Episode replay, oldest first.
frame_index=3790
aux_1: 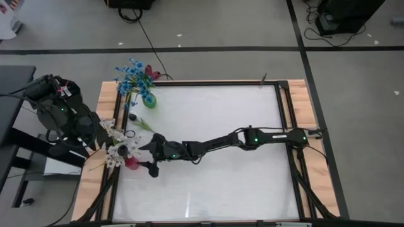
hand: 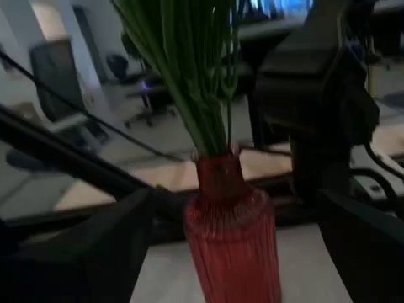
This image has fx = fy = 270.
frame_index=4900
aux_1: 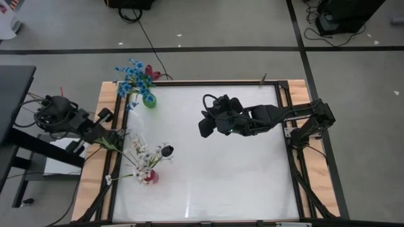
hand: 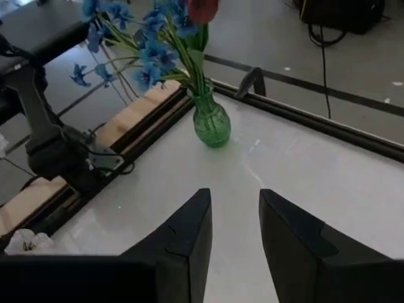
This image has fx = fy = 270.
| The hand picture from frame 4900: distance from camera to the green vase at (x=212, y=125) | 528 millimeters |
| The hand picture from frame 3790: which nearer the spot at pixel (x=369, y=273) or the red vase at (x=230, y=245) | The spot at pixel (x=369, y=273) |
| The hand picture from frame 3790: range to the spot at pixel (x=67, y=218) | 344 millimeters |
